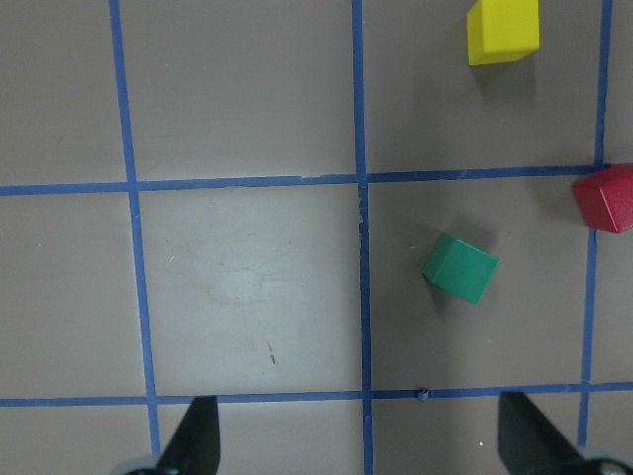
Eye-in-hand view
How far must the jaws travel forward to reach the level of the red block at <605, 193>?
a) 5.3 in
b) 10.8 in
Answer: b) 10.8 in
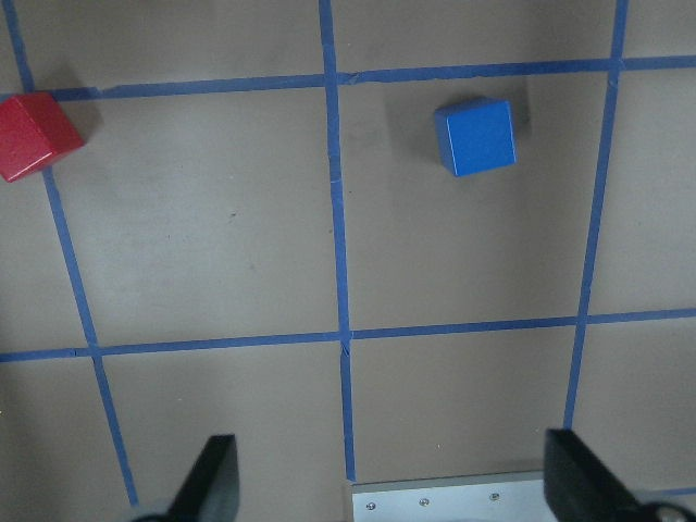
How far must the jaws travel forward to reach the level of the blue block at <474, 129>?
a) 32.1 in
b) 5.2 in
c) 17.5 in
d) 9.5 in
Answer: d) 9.5 in
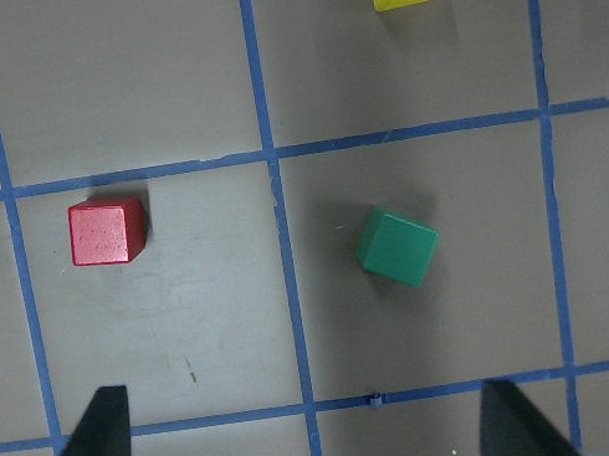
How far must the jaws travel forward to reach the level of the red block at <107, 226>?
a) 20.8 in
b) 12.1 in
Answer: b) 12.1 in
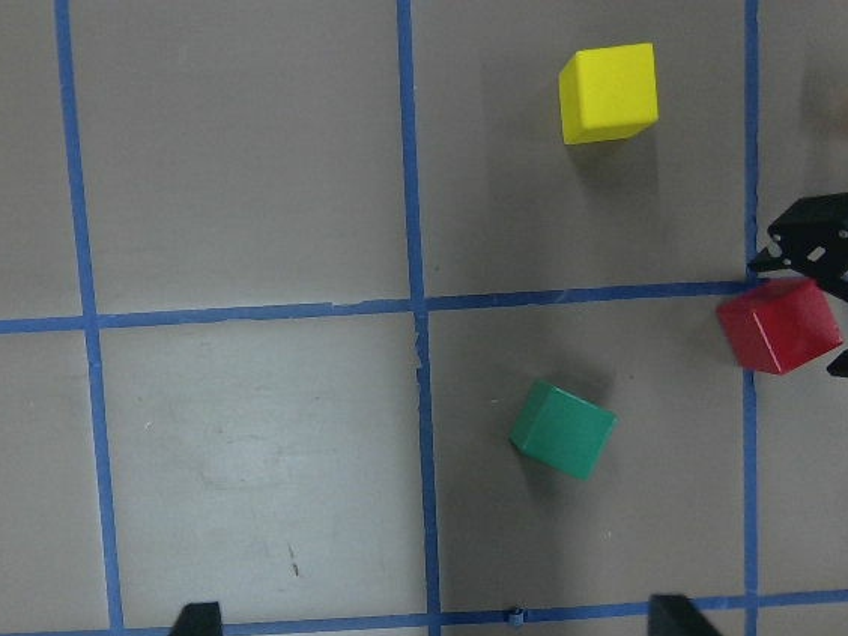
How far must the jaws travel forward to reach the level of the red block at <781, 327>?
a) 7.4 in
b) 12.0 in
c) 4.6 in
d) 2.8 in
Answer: b) 12.0 in
